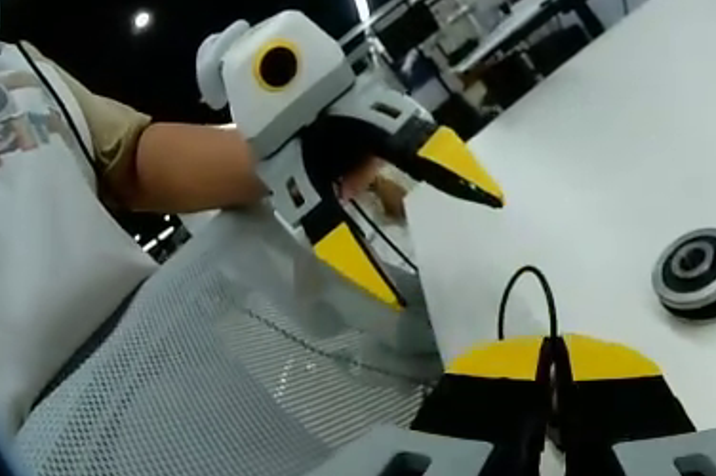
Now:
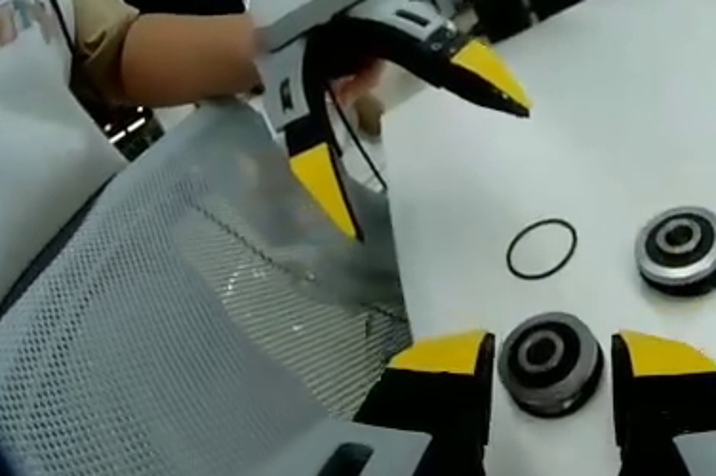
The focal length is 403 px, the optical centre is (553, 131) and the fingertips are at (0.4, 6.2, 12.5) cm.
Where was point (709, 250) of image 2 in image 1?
out of view
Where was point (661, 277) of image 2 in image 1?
[681, 302]
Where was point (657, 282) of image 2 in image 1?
[679, 308]
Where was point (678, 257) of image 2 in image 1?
[695, 281]
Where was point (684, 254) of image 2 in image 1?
[700, 276]
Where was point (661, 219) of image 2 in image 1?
[674, 247]
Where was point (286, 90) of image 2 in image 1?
[294, 188]
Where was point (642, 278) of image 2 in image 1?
[664, 308]
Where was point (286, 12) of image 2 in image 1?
[270, 119]
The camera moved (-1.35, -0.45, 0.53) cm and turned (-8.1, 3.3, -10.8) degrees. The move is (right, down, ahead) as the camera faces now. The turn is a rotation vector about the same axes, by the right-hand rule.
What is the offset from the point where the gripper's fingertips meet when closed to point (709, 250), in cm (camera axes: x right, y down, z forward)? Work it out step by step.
Match in image 1: out of view, so can't triangulate
Estimated depth ≈ 15.3 cm
Right of the camera ≈ 6.4 cm
Down from the camera ≈ 4.9 cm
From the fingertips = (right, down, depth) - fingertips = (6.4, 4.9, 15.3) - (0.4, 6.2, 12.5) = (6.0, -1.3, 2.8) cm
Between the fingers? no
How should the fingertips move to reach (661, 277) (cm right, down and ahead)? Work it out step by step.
Match in image 1: (681, 302)
Lens distortion: large, but it mostly cancels out here
Without the rotation = (681, 302) rotated by (8.1, -3.3, 10.8) degrees = (623, 254)
Parallax in x = 623 - 661 = -38 px
Pixels from centre = 623 - 553 = 70 px
Depth = (focal length · move right - pixels from centre · move ahead) / parallax = (403 · (-1.35) - 70 · 0.53) / (-38) = (-544.05 - 37.1) / (-38) = -581.15 / (-38) = 15.3 cm
Right of the camera ≈ 4.4 cm
Down from the camera ≈ 5.9 cm
From the fingertips = (right, down, depth) - fingertips = (4.4, 5.9, 15.3) - (0.4, 6.2, 12.5) = (4.0, -0.3, 2.8) cm
Between the fingers? no
